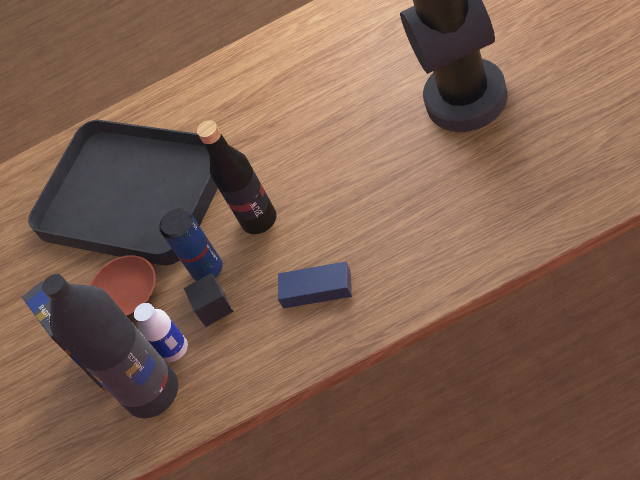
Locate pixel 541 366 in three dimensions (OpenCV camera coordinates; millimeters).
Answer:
(441, 252, 2244)

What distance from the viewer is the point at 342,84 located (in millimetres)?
1894

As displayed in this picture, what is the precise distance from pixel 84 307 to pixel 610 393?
45.24 inches

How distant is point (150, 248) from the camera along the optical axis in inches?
71.30

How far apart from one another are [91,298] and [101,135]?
59.8cm

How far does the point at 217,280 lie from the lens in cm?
174.2

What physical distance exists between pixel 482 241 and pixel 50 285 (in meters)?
0.623

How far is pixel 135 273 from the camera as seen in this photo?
1788mm

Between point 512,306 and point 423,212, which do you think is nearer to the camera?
point 423,212

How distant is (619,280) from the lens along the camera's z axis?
229.9 cm

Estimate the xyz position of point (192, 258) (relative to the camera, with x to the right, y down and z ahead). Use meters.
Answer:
(-0.191, 0.028, 1.687)

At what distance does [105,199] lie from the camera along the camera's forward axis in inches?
74.69

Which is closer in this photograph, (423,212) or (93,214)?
(423,212)

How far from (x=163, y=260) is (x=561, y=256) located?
2.017ft

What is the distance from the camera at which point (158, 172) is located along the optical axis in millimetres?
1897

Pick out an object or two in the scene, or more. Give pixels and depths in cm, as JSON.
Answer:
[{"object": "can", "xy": [190, 244], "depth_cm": 166.2}]

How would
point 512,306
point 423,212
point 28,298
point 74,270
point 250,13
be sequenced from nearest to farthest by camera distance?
point 28,298
point 423,212
point 74,270
point 512,306
point 250,13

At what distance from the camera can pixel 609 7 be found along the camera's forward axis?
182.3 cm
